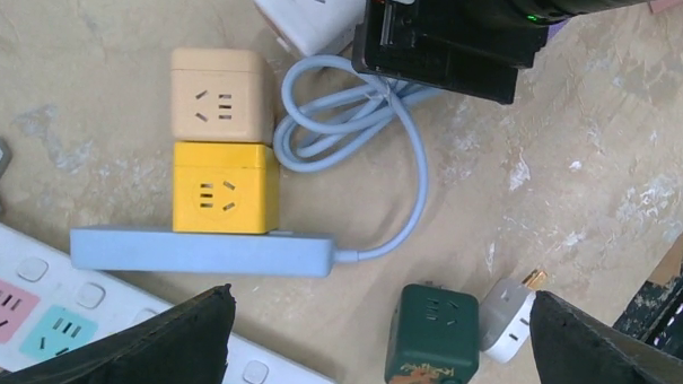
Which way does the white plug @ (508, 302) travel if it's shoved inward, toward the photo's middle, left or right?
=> Left
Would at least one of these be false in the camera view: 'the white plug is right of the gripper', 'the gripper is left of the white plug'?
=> No
